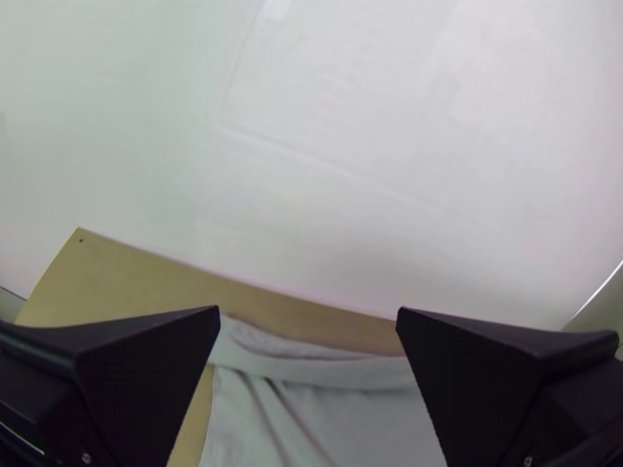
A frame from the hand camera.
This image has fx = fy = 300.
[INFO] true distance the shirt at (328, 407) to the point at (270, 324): 15.5 cm
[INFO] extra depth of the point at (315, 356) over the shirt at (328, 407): 6.1 cm
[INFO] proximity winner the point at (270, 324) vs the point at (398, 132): The point at (398, 132)
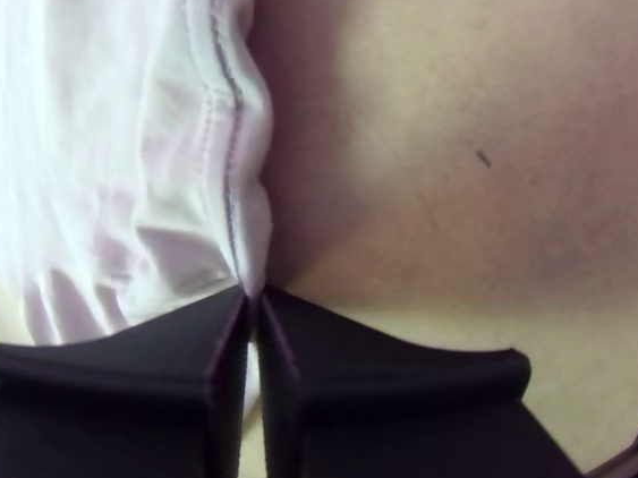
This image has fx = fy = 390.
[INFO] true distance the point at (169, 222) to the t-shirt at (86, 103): 5.4 cm
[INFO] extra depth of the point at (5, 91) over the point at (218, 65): 5.4 cm
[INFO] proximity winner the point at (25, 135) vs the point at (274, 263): The point at (274, 263)
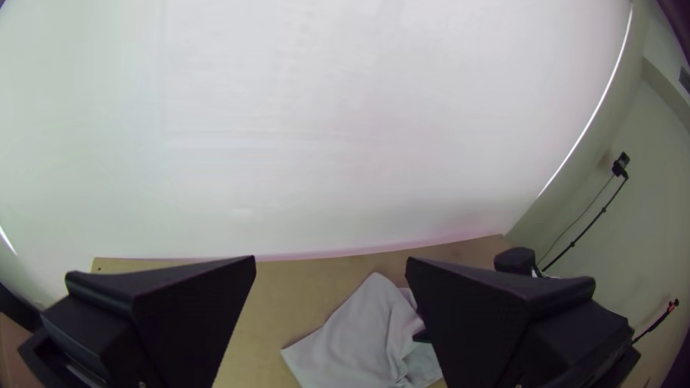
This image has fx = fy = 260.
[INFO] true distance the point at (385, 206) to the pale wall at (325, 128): 23.2 cm
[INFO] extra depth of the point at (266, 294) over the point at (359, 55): 15.5 cm
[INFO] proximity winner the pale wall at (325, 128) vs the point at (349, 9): The point at (349, 9)
